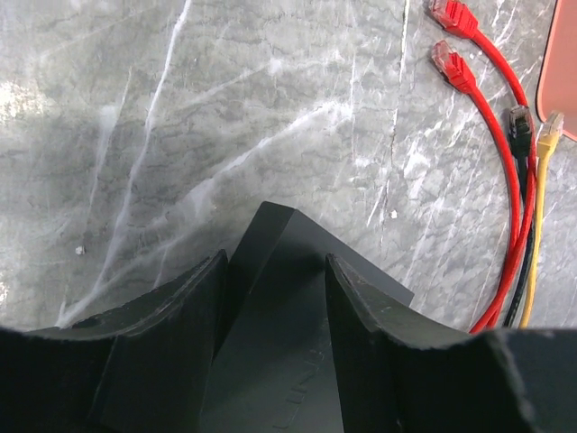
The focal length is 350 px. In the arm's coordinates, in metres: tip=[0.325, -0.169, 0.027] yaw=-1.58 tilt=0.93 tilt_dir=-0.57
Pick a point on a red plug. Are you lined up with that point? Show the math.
Red plug: pixel (447, 60)
Spot straight below the gripper: (273, 260)
Gap right in the picture ≈ 0.121 m
Gap up in the picture ≈ 0.103 m
Picture right, in the arm's axes = (cos(yaw), sin(yaw)) = (cos(-1.58), sin(-1.58)) = (-0.009, -1.000)
Picture up, in the arm's axes = (-sin(yaw), cos(yaw)) = (1.000, -0.009)
Move = gap right * picture right + gap up * picture up = 0.121 * (-0.009, -1.000) + 0.103 * (1.000, -0.009) = (0.102, -0.122) m
New position = tip + move = (0.325, -0.169) + (0.102, -0.122) = (0.427, -0.291) m
Distance to move = sqrt(0.102^2 + (-0.122)^2) = 0.159 m
Lined up (within 0.02 m)? 0.159 >= 0.02, so no
